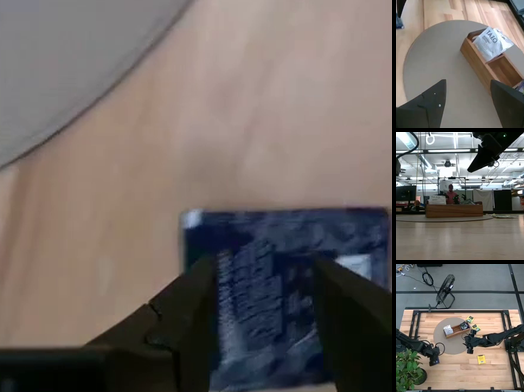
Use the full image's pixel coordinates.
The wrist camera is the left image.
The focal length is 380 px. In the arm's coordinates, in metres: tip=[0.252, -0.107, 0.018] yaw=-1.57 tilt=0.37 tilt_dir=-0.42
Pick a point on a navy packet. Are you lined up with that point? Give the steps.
Navy packet: pixel (287, 265)
Going straight down, the gripper lands at: (249, 263)
Offset right in the picture ≈ 0.014 m
Offset up in the picture ≈ -0.002 m
Picture right, in the arm's axes = (cos(yaw), sin(yaw)) = (cos(-1.57), sin(-1.57)) = (0.001, -1.000)
Picture up, in the arm's axes = (-sin(yaw), cos(yaw)) = (1.000, 0.001)
Move = offset right · picture right + offset up · picture up = 0.014 · (0.001, -1.000) + (-0.002) · (1.000, 0.001) = (-0.002, -0.014) m
New position = tip + move = (0.252, -0.107) + (-0.002, -0.014) = (0.250, -0.121) m
Length of the move = √((-0.002)² + (-0.014)²) = 0.014 m
Lined up (within 0.02 m)? 0.014 < 0.02, so yes
